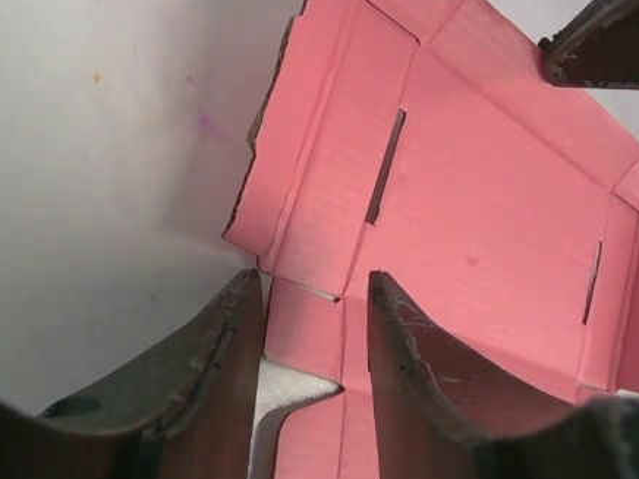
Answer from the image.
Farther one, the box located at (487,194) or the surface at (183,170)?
The box located at (487,194)

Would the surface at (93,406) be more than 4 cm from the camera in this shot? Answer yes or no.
Yes

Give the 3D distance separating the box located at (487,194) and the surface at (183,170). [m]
0.106 m

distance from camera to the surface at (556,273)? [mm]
234 mm

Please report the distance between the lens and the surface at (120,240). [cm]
13.5 cm

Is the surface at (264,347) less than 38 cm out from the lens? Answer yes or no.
Yes

